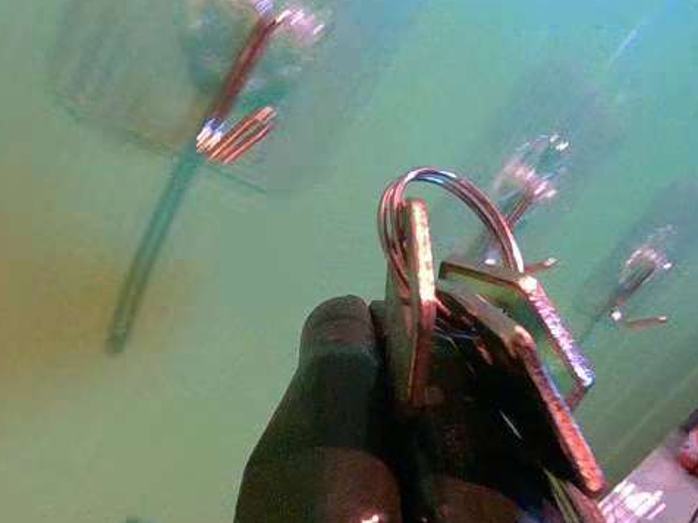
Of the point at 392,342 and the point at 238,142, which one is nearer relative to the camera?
the point at 392,342

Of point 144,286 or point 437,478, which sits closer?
point 437,478

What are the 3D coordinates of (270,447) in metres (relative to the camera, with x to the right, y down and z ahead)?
(-0.009, 0.021, 0.067)

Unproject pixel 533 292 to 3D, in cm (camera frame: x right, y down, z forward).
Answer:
(2.3, 0.4, 7.4)

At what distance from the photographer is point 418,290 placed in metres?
0.073

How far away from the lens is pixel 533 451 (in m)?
0.067

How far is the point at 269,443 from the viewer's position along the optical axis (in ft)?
0.222

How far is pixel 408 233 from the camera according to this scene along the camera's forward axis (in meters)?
0.082

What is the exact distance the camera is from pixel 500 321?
7.1 centimetres

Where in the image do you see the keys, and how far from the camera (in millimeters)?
(489, 325), 71 millimeters

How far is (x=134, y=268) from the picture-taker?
12.3cm

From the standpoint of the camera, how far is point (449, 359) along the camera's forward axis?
76 millimetres

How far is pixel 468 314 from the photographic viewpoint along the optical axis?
7.5 cm

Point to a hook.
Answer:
[233, 91]

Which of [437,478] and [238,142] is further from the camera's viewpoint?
[238,142]

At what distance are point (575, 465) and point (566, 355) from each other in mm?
13
